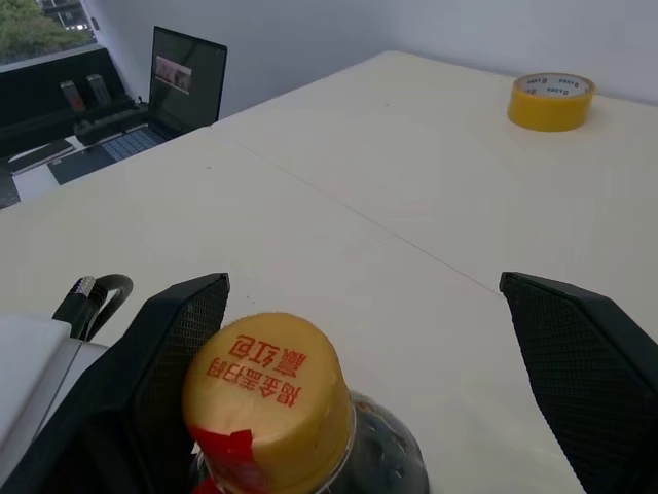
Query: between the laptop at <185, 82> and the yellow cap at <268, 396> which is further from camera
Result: The laptop is the farther one.
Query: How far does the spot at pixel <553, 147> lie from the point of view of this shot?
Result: Somewhere near 47.2 cm.
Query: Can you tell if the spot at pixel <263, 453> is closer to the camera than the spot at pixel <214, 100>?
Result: yes
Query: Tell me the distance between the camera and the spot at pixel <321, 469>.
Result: About 7.6 cm from the camera.
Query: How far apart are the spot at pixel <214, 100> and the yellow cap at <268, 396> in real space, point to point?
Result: Around 86.5 cm, point to point.
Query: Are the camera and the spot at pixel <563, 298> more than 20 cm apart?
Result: no
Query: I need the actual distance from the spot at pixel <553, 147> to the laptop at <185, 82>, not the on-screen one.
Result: That's roughly 73.9 cm.
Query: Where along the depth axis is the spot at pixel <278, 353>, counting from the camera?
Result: 7.4 cm.
